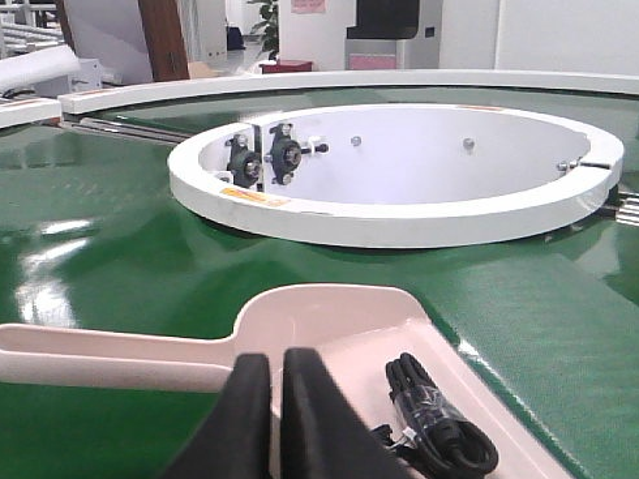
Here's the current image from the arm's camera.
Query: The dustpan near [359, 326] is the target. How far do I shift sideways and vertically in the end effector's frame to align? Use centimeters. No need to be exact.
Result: 7 cm to the right and 16 cm down
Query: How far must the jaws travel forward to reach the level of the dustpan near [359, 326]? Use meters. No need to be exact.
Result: roughly 0.31 m
